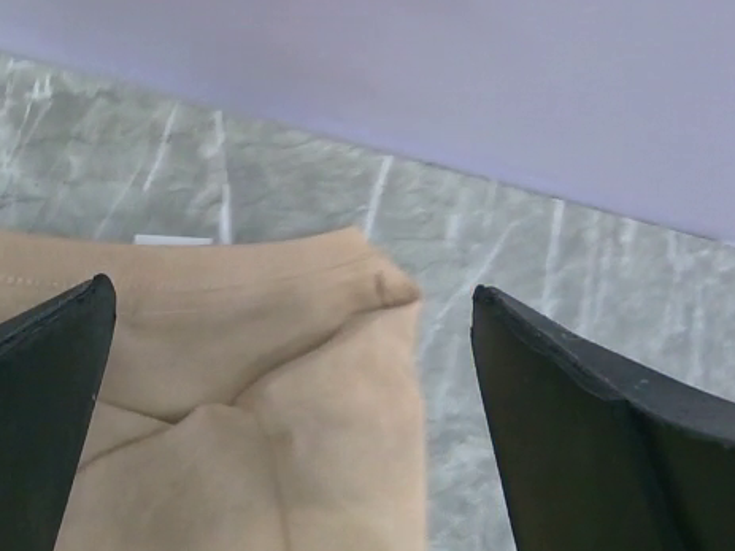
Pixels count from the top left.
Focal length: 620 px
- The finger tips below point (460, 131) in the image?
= yes
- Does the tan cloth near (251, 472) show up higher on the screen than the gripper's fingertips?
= no
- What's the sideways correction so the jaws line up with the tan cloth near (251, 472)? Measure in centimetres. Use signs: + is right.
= -1.8
